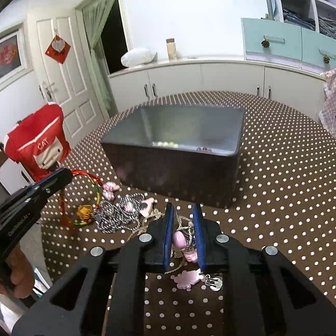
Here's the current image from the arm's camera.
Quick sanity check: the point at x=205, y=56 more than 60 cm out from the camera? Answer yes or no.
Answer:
Yes
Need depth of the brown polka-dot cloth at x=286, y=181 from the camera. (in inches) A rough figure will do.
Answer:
6 in
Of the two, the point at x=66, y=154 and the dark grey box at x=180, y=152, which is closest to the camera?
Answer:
The dark grey box at x=180, y=152
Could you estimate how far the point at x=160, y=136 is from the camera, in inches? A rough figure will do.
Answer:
6 in
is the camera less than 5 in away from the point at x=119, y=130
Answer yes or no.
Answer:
No
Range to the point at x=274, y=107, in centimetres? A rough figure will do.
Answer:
30 cm
